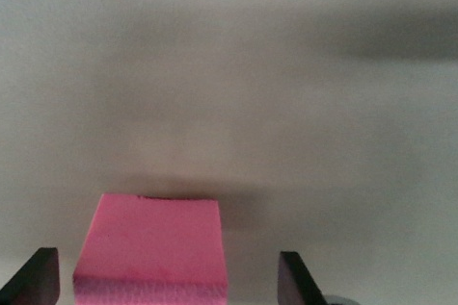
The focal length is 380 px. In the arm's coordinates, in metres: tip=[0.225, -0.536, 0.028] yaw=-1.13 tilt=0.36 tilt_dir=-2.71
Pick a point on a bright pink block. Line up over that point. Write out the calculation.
Bright pink block: pixel (151, 231)
Going straight down, the gripper lands at: (169, 270)
Offset right in the image ~ -0.007 m
Offset up in the image ~ 0.015 m
Image right, in the arm's axes = (cos(yaw), sin(yaw)) = (cos(-1.13), sin(-1.13)) = (0.427, -0.904)
Image up, in the arm's axes = (-sin(yaw), cos(yaw)) = (0.904, 0.427)
Move = offset right * image right + offset up * image up = -0.007 * (0.427, -0.904) + 0.015 * (0.904, 0.427) = (0.011, 0.013) m
New position = tip + move = (0.225, -0.536) + (0.011, 0.013) = (0.236, -0.523) m
Length of the move = sqrt(0.011**2 + 0.013**2) = 0.017 m
Lined up already (within 0.02 m)? 0.017 < 0.02, so yes
